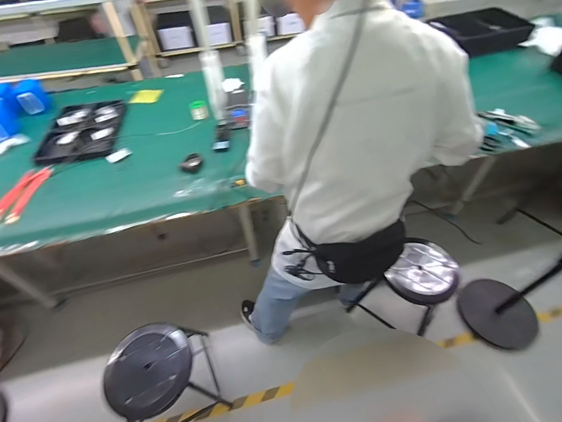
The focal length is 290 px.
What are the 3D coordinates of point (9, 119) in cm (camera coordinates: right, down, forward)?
(-133.4, -44.6, 141.5)

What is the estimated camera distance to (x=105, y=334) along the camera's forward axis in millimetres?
1888

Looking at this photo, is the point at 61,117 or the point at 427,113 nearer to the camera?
the point at 427,113

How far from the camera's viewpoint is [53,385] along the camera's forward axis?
153.5 cm

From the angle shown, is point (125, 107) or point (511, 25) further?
point (511, 25)

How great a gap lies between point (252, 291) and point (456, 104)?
219.2 centimetres

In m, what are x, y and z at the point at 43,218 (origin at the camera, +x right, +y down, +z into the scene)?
(-0.912, 0.031, 1.100)

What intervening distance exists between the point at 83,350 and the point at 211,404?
102.7 centimetres

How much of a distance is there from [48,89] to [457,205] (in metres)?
2.804

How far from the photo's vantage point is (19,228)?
1061 millimetres

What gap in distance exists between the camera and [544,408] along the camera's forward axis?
62.66 inches

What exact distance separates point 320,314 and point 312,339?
0.184 meters

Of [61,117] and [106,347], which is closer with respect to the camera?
[61,117]

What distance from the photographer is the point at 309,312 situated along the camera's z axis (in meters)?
1.713

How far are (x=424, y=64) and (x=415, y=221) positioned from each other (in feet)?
4.985

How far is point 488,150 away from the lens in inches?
51.11

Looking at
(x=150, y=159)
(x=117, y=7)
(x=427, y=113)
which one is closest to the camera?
(x=427, y=113)

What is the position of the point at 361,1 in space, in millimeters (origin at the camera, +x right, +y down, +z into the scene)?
(152, -397, 557)

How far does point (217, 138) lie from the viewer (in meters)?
1.327

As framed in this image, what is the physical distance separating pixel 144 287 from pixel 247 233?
3.948 feet

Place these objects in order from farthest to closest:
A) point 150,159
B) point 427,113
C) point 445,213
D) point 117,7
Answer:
point 117,7 → point 445,213 → point 150,159 → point 427,113

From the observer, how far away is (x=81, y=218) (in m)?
1.111

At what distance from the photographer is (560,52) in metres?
1.777
